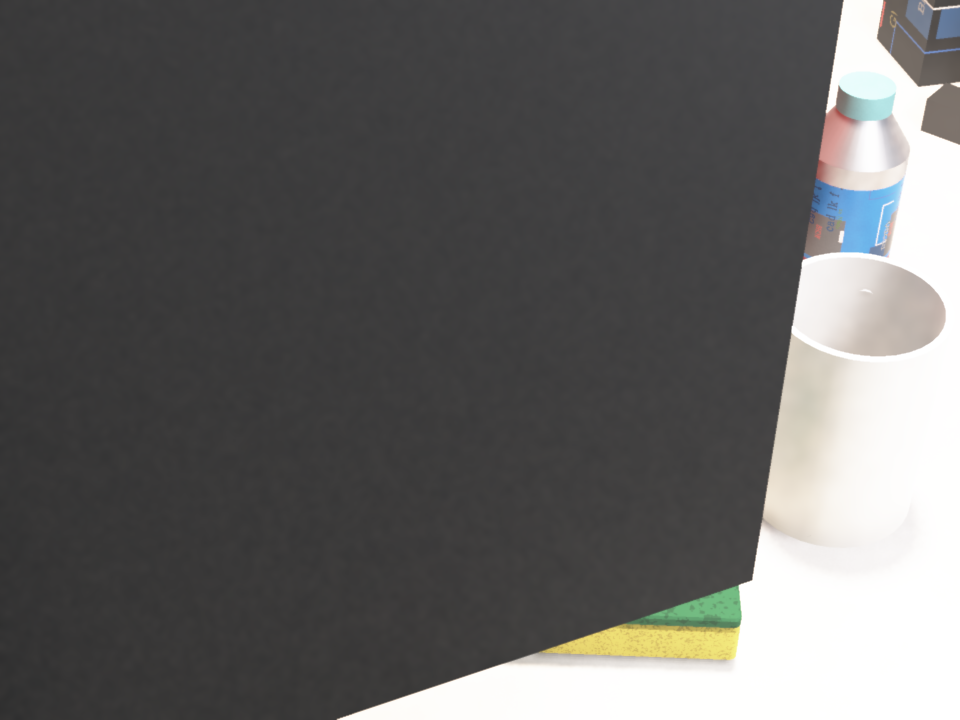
### Could you tell me how far apart point (8, 177) and the bottle at pixel (859, 170) really are?
54.9 cm.

### What is the direct line distance between point (373, 604) and point (371, 689)?
4.3 cm.

### What distance is there between point (937, 134) and point (161, 479)?
69.7 cm.

